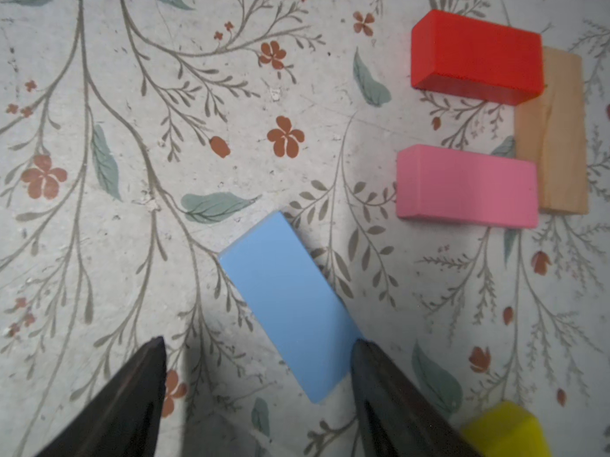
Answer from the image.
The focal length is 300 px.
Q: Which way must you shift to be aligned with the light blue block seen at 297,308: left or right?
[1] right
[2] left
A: 1
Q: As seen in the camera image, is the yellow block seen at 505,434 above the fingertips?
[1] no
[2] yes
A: 1
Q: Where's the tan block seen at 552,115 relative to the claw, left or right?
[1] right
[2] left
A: 1
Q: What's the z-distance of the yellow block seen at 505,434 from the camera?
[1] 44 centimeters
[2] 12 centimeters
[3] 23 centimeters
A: 2
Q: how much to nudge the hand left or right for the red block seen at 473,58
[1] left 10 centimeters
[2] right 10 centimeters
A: 2
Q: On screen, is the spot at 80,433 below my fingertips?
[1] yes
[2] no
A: 1
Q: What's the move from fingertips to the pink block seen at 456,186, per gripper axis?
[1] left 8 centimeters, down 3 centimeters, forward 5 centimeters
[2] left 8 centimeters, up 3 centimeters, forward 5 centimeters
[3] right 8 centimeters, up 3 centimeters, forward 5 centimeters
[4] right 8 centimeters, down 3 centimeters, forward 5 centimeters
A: 3
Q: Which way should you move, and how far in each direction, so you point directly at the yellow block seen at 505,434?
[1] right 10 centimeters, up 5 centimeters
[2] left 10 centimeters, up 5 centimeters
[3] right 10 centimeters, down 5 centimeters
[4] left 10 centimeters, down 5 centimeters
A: 3
